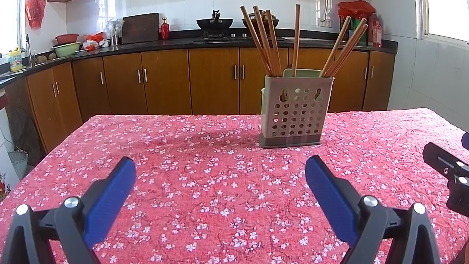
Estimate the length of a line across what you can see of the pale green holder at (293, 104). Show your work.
True size ≈ 15.3 cm
Edges: (295, 146), (298, 69)
Size in the image = √((298 - 295)² + (146 - 69)²) = 77 px
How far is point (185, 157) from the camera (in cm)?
36.0
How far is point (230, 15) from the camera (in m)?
1.907
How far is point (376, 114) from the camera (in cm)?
50.7
